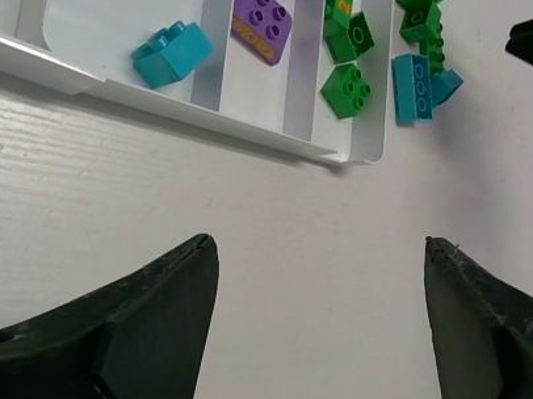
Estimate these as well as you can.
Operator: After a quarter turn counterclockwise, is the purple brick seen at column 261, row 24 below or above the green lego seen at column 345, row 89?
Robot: Below.
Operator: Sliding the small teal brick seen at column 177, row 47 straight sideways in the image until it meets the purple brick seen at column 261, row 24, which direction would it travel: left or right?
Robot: Right.
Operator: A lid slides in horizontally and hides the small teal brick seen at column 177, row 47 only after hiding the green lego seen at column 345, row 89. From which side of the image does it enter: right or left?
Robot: Right.
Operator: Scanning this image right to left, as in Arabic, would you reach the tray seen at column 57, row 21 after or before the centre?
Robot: After.
